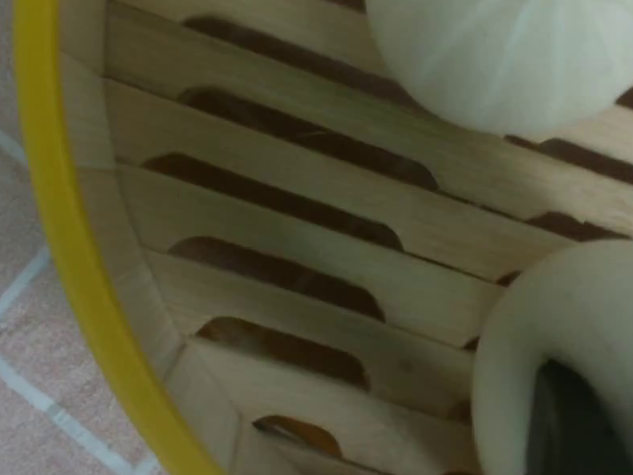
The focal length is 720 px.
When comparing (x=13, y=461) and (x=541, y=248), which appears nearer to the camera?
(x=541, y=248)

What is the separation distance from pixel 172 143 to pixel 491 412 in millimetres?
76

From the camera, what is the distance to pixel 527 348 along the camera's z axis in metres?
0.114

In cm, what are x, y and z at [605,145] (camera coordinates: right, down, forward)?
(5.6, -1.8, 13.9)

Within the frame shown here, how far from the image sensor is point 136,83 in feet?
0.450

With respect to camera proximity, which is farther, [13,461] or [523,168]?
[13,461]

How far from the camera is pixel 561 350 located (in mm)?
106

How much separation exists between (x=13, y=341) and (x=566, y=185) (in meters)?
0.127

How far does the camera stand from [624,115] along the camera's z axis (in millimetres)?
138

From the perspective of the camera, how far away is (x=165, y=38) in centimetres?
13.7

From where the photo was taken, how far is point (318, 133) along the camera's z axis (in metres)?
0.139

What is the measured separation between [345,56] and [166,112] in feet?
0.116

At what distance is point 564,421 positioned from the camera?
3.61 inches

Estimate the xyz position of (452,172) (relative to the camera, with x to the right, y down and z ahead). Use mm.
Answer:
(26, -13, 139)

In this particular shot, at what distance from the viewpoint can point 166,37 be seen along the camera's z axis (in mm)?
137

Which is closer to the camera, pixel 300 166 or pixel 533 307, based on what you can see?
pixel 533 307

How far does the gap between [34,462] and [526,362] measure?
120 mm

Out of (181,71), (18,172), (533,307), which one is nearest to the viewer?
(533,307)

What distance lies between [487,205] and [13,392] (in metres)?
0.116

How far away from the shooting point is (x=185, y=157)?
0.456 feet

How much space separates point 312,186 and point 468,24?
43 mm

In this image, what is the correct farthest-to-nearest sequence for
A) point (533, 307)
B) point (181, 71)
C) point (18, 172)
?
point (18, 172) → point (181, 71) → point (533, 307)

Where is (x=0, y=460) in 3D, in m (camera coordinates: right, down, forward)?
(-0.074, 0.052, 0.172)
